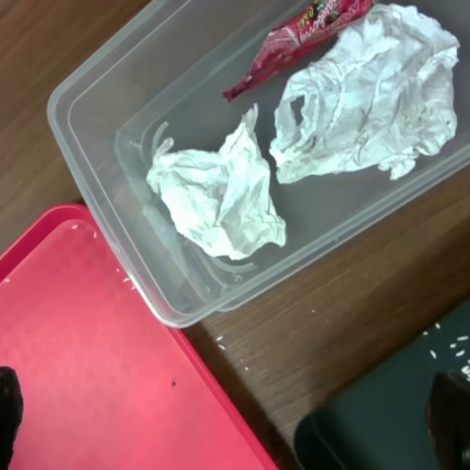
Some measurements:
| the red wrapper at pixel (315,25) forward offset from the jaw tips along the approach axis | 275 millimetres |
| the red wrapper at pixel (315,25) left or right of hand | Right |
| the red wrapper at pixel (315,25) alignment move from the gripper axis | Right 66 millimetres, up 82 millimetres |
